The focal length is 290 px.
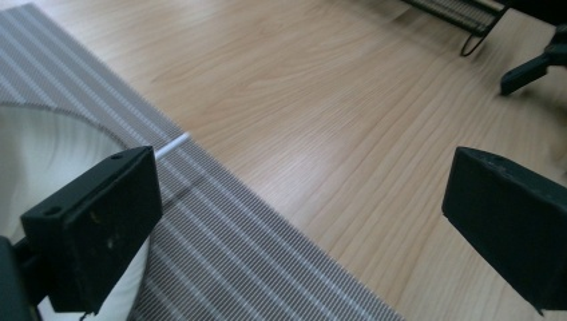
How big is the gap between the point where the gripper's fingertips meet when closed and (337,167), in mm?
101

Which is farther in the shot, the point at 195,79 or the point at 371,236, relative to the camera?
the point at 195,79

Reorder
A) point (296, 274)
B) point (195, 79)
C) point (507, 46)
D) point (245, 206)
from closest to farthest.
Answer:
1. point (296, 274)
2. point (245, 206)
3. point (195, 79)
4. point (507, 46)

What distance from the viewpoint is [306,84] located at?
26.0 centimetres

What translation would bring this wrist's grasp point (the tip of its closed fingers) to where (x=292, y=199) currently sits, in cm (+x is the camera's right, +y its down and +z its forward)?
(-0.4, 2.3, 7.7)

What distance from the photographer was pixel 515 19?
1.335 feet

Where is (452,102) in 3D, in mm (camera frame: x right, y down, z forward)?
(161, -56, 275)

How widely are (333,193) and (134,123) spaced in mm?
149

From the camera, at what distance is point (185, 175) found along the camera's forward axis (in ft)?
0.614

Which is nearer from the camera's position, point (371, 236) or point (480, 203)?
point (480, 203)

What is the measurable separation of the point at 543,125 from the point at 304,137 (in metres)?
0.238

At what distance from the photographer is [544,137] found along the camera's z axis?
10.38 inches

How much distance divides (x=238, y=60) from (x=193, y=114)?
0.079 metres

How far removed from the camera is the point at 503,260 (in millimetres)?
71

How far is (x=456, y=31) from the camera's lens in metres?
0.363

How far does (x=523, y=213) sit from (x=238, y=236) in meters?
0.134

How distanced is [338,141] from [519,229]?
161 mm

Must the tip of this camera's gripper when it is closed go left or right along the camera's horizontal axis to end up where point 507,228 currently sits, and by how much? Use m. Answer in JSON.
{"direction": "right", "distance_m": 0.044}

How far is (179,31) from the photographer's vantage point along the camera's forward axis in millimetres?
282

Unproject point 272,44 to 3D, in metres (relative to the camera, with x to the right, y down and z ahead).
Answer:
(-0.011, -0.116, 0.290)

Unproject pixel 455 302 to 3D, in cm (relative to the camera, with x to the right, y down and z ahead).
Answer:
(9.7, 8.0, 16.3)

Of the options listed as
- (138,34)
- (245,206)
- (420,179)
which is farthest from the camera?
(138,34)

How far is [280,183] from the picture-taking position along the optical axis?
194mm

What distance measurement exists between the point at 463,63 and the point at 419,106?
4.37 inches

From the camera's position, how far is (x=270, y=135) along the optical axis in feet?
0.715

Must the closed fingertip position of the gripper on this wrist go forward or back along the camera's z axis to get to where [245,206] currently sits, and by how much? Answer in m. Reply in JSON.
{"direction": "forward", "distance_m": 0.068}

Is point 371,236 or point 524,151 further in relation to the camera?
point 524,151
